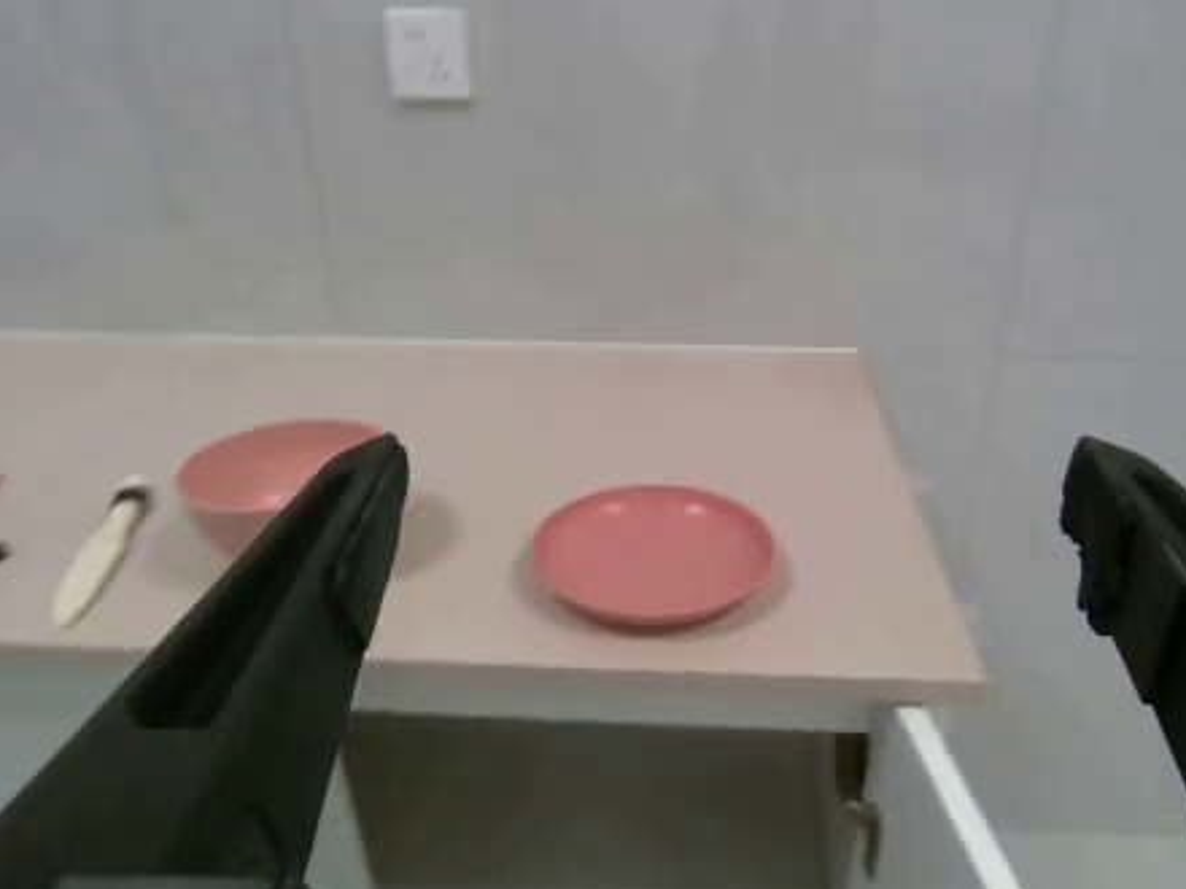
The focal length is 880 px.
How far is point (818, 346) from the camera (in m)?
1.019
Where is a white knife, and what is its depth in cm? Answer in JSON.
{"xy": [101, 556], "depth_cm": 62.1}
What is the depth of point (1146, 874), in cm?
121.8
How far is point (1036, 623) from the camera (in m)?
1.238
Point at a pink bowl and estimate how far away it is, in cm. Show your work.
Location: (650, 550)
Opposite edges: (535, 556), (774, 556)
Span in pixels = 774 - 535 = 239 px
Real span: about 16.3 cm
Depth = focal length * real span / span in pixels = 880 * 16.3 / 239 = 60.0 cm
